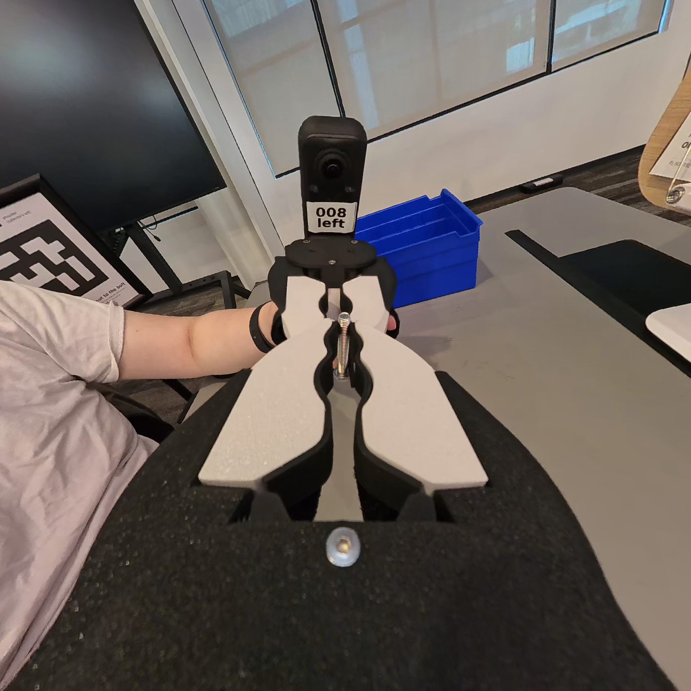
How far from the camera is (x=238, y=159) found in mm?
2325

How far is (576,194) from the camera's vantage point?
22.79 inches

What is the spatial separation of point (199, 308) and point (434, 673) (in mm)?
3247

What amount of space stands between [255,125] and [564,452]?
2.96 meters

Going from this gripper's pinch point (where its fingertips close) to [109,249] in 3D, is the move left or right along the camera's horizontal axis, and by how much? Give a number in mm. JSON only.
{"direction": "left", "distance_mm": 568}

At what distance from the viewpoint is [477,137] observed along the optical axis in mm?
2357

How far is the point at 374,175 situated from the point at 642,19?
2.03 m

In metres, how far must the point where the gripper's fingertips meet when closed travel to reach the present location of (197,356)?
0.39

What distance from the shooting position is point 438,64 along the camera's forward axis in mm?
2140

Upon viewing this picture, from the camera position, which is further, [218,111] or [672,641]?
[218,111]

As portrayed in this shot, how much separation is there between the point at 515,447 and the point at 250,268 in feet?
9.93

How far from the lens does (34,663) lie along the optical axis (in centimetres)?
4.0

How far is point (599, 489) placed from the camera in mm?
215

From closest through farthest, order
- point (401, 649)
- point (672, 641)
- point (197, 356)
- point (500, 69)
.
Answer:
point (401, 649) → point (672, 641) → point (197, 356) → point (500, 69)

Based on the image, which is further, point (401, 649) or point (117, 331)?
point (117, 331)

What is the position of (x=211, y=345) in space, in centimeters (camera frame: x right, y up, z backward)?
(-20.3, 0.0, -43.8)

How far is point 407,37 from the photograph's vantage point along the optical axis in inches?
80.80

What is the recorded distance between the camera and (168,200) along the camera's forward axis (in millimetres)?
1463

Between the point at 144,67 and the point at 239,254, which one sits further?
the point at 239,254

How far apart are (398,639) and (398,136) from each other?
2924 mm

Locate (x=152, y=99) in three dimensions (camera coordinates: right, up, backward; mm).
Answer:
(-814, 1036, -1222)

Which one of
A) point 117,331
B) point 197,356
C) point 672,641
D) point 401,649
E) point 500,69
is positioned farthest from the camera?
point 500,69

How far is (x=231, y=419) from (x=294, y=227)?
3.00m

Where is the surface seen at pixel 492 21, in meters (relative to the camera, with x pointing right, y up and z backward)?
(1.019, 2.249, -2.010)

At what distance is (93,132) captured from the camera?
1.27 m

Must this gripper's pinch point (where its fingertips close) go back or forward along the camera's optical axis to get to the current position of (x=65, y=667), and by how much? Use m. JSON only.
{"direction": "back", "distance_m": 0.104}

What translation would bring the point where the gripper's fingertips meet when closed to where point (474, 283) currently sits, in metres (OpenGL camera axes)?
(0.200, 0.085, -0.304)
